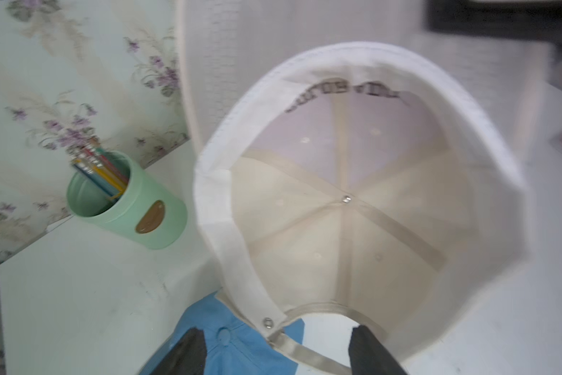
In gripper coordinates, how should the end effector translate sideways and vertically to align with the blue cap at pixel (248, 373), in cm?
left 3.4 centimetres, then down 19.4 centimetres
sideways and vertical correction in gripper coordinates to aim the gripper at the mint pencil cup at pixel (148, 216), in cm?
left 20.6 centimetres, then down 10.5 centimetres
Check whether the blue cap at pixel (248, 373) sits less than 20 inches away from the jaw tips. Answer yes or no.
yes
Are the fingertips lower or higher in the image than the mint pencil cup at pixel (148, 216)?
lower
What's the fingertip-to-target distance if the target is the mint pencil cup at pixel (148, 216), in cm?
35.3 centimetres
